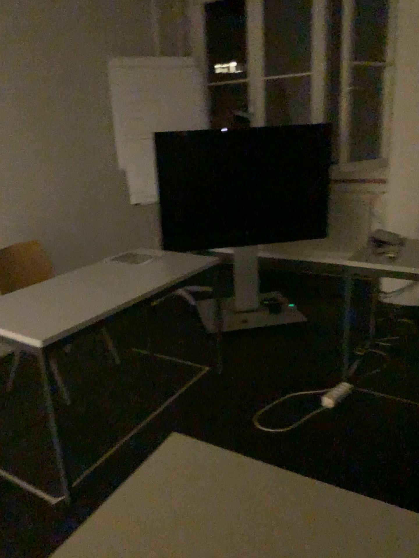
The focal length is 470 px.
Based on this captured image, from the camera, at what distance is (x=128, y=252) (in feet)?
9.15

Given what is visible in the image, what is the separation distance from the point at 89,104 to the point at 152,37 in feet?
3.54

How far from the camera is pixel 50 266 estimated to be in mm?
3328

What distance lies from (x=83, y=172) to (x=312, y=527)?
3.25 meters

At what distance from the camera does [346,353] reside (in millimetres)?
2980

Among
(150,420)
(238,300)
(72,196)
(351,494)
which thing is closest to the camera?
(351,494)

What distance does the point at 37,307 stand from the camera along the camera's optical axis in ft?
6.59

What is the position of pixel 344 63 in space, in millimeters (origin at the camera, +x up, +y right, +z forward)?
(1666, 1082, 3709)

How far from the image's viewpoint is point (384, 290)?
3732 millimetres

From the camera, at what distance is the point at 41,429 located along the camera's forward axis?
2354 millimetres

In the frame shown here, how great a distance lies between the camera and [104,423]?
241cm

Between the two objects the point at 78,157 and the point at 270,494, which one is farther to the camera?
the point at 78,157

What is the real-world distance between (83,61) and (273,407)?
2847 millimetres

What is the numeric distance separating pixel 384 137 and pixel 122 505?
146 inches

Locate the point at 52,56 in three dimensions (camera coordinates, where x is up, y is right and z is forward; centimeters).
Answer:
(152, -110, 328)

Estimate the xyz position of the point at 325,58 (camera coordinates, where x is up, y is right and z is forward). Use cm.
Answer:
(173, 94, 377)

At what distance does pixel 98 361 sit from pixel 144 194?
4.48 ft

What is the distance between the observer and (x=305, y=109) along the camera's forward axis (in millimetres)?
4059

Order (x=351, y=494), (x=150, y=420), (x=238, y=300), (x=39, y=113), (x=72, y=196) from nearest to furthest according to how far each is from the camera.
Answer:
1. (x=351, y=494)
2. (x=150, y=420)
3. (x=39, y=113)
4. (x=72, y=196)
5. (x=238, y=300)

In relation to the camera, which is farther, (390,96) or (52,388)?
(390,96)

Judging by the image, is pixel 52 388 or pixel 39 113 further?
pixel 39 113

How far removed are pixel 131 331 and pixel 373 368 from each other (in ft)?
5.54

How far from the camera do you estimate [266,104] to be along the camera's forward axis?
4.33m
